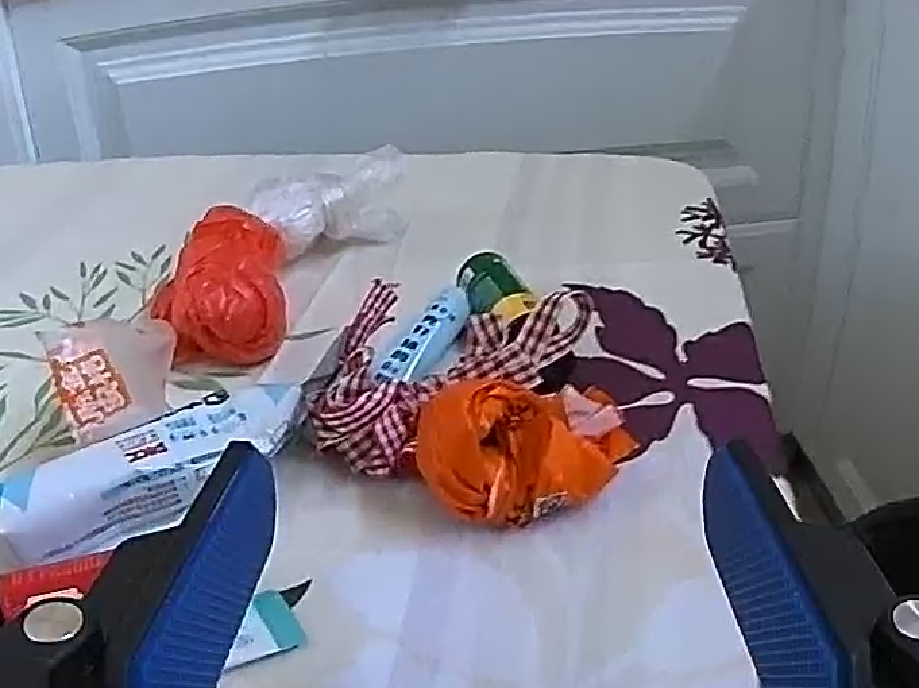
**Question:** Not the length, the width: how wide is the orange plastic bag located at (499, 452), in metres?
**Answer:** approx. 0.038 m

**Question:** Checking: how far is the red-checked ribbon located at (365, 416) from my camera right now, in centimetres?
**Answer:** approx. 24.0 cm

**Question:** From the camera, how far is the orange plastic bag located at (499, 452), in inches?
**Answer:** approx. 8.7 in

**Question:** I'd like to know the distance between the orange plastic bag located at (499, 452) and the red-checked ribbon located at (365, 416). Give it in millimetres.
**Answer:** approx. 44 mm

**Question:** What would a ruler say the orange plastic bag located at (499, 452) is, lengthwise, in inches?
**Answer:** approx. 2.2 in

